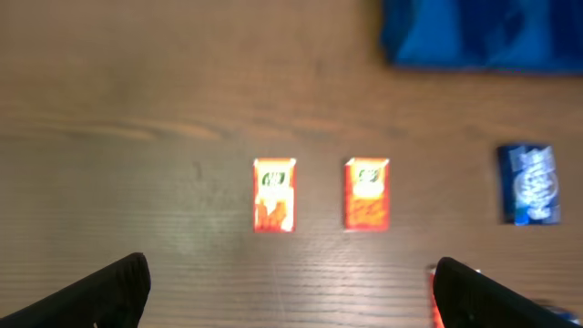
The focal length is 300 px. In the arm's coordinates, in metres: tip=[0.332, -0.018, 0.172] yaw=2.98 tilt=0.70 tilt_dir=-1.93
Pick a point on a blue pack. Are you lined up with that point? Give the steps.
Blue pack: pixel (525, 158)
Going straight down, the gripper lands at: (265, 245)
Offset right in the picture ≈ 0.237 m
Offset up in the picture ≈ 0.084 m
Picture right, in the arm's axes = (cos(yaw), sin(yaw)) = (cos(2.98), sin(2.98)) = (-0.987, 0.161)
Picture up, in the arm's axes = (-sin(yaw), cos(yaw)) = (-0.161, -0.987)
Move = offset right × picture right + offset up × picture up = 0.237 × (-0.987, 0.161) + 0.084 × (-0.161, -0.987) = (-0.247, -0.045) m
Goal = tip + move = (0.332, -0.018) + (-0.247, -0.045) = (0.085, -0.063) m
Length of the move = √((-0.247)² + (-0.045)²) = 0.251 m
Lined up (within 0.02 m)? 0.251 ≥ 0.02, so no
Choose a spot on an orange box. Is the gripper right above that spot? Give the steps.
Orange box: pixel (274, 169)
Going straight down, the gripper lands at: (265, 245)
Offset right in the picture ≈ 0.004 m
Offset up in the picture ≈ 0.067 m
Picture right, in the arm's axes = (cos(yaw), sin(yaw)) = (cos(2.98), sin(2.98)) = (-0.987, 0.161)
Picture up, in the arm's axes = (-sin(yaw), cos(yaw)) = (-0.161, -0.987)
Move = offset right × picture right + offset up × picture up = 0.004 × (-0.987, 0.161) + 0.067 × (-0.161, -0.987) = (-0.015, -0.065) m
Goal = tip + move = (0.332, -0.018) + (-0.015, -0.065) = (0.317, -0.083) m
Length of the move = √((-0.015)² + (-0.065)²) = 0.067 m
Lined up (within 0.02 m)? 0.067 ≥ 0.02, so no
